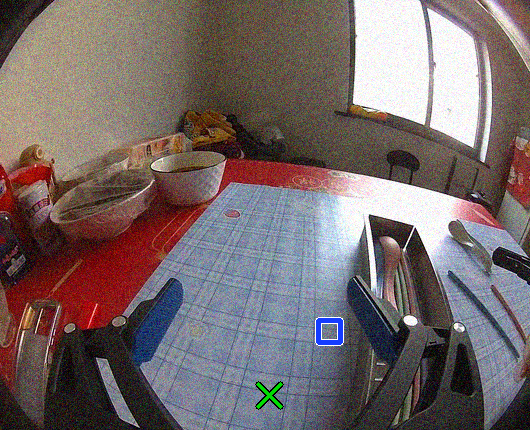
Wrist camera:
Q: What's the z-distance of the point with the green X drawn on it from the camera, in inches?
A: about 4.3 inches
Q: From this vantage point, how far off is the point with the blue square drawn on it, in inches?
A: about 6.3 inches
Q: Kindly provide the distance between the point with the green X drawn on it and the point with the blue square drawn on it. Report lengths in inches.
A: about 3.2 inches
